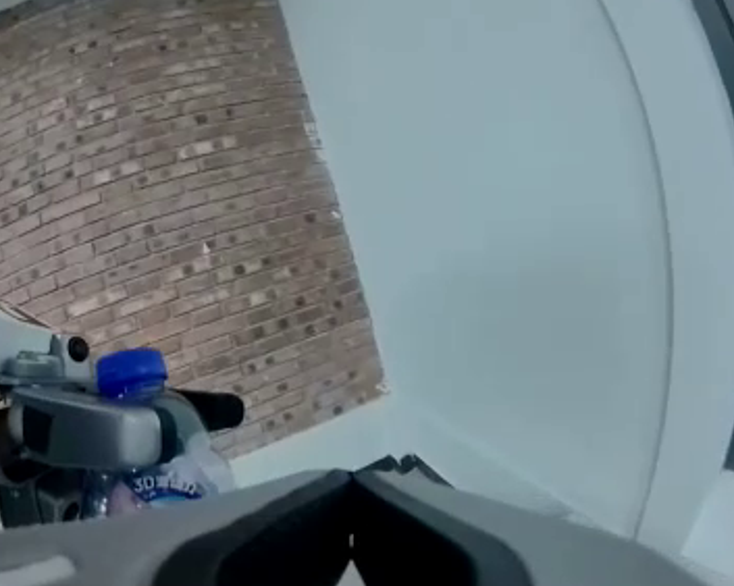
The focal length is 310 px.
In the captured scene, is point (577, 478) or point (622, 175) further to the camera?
point (577, 478)

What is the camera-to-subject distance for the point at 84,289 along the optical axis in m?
0.854

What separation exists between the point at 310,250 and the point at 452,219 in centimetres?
64.0

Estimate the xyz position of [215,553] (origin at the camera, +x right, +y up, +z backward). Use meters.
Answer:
(-0.033, -0.056, -0.051)

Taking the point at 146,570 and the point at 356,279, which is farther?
the point at 356,279

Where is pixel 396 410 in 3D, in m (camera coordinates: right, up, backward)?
(0.129, -0.509, -1.300)

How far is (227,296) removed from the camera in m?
1.067

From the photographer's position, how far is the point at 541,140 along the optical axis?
441mm

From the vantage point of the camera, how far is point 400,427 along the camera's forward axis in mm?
1285

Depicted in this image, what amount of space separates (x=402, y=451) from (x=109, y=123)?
5.779 feet

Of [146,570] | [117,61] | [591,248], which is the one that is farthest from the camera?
[117,61]

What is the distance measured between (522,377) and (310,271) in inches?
32.83

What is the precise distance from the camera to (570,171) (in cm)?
41.5

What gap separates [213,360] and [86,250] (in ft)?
1.972

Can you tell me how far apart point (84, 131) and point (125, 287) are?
23.73 inches

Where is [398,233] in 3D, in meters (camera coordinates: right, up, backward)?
(0.092, 0.176, -0.920)

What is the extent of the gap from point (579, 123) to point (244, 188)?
3.399ft

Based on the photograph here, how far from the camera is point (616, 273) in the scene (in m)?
0.393

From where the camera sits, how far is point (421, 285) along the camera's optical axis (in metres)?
0.885

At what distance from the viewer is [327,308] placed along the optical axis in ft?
4.004

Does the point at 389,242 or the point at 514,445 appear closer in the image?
the point at 514,445

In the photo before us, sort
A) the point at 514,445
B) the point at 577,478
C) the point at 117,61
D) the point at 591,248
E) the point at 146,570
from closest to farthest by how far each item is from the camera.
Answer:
the point at 146,570, the point at 591,248, the point at 577,478, the point at 514,445, the point at 117,61

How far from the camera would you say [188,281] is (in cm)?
100.9
